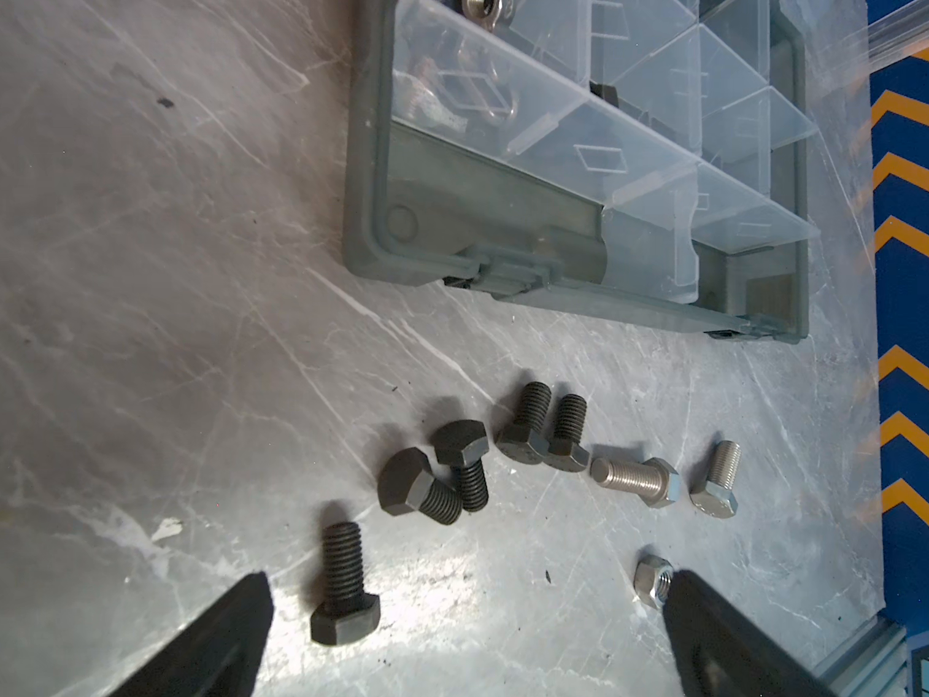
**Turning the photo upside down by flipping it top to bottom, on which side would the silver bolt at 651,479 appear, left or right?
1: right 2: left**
1

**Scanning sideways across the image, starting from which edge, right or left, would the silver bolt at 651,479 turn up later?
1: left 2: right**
1

